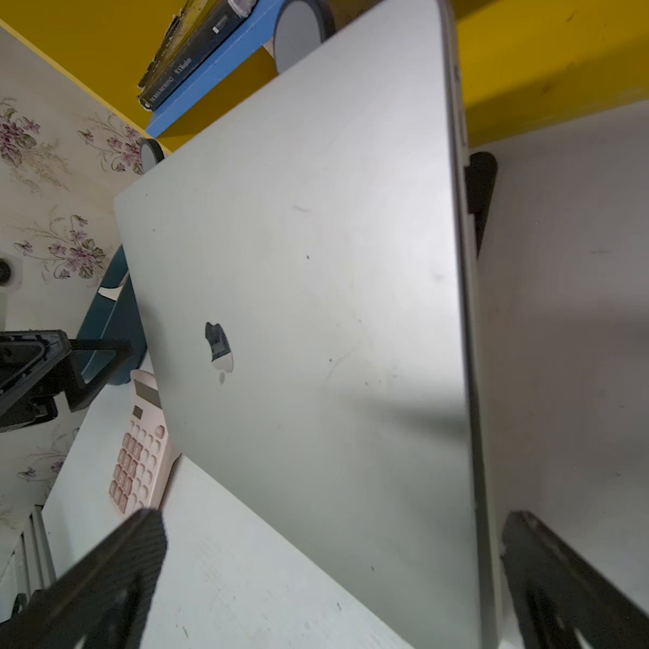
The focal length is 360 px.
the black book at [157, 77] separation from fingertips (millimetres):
411
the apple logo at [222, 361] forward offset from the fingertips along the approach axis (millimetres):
122
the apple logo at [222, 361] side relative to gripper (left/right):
left
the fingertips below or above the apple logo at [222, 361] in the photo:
below
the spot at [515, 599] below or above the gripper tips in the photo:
below
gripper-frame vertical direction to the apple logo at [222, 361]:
down
